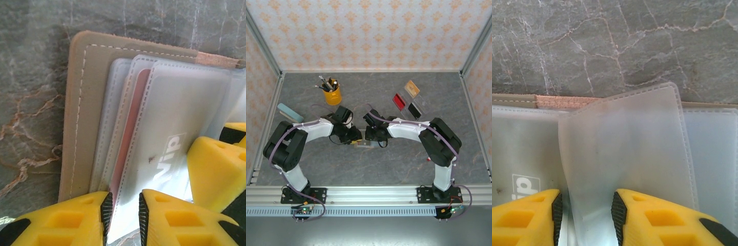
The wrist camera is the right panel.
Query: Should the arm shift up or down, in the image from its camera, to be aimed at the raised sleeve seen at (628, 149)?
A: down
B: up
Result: B
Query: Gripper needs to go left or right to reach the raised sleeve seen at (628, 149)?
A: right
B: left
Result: A
